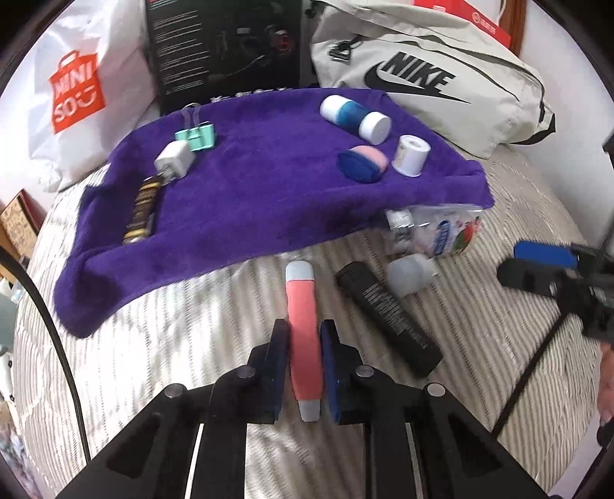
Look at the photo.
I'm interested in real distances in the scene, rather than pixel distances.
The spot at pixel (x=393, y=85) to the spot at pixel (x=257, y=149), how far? 20.8 centimetres
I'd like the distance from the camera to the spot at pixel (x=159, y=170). 17.6 centimetres
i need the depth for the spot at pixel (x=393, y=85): 22.8 centimetres
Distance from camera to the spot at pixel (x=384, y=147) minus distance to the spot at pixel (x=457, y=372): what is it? 10.7 centimetres
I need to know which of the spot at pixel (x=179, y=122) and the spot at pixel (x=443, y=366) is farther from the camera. The spot at pixel (x=179, y=122)
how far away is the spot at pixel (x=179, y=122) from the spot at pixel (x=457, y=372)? 35.1 centimetres
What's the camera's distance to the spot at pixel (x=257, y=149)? 20.8 centimetres
